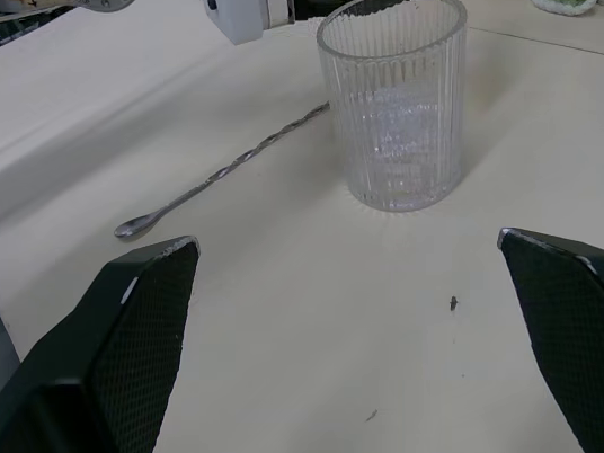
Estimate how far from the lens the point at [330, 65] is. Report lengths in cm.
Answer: The point at [330, 65] sits about 19.7 cm away.
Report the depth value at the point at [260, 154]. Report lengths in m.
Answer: Its depth is about 0.301 m.
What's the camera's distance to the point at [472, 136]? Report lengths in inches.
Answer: Roughly 10.5 in.
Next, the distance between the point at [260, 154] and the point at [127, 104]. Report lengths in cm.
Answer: About 16.7 cm apart.
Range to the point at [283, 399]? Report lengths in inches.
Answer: I'd estimate 7.3 in.
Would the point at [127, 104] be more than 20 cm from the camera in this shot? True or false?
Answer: true
